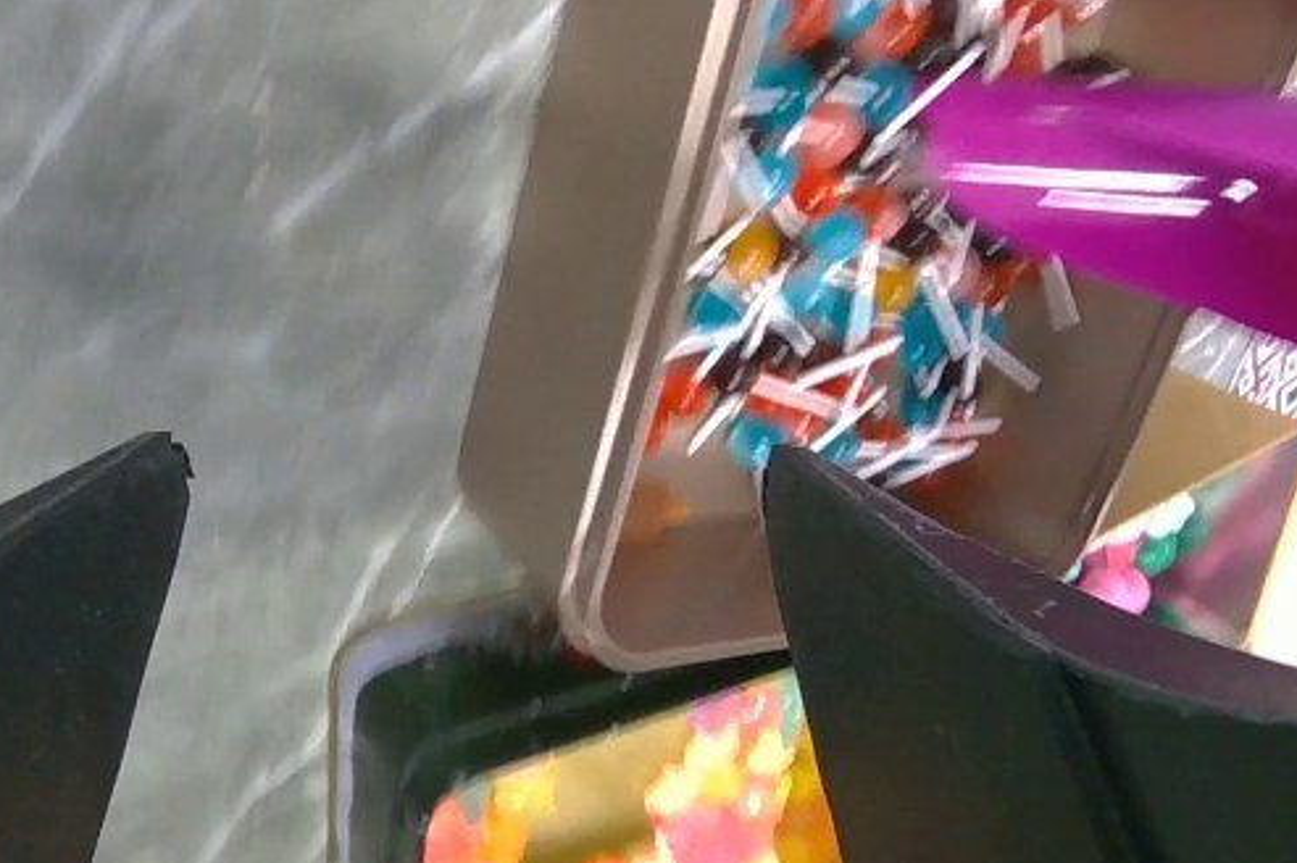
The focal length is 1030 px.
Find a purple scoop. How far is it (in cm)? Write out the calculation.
Pixel: (1211, 201)
Edges: (1137, 289), (1156, 87)
Size in pixels = √((1156 - 1137)² + (289 - 87)²) = 203 px
Actual size ≈ 4.9 cm
Depth = focal length × actual size / size in pixels = 1030 × 4.9 / 203 = 24.9 cm
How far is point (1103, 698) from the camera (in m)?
0.065
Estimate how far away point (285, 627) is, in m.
0.249
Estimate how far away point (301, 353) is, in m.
0.223
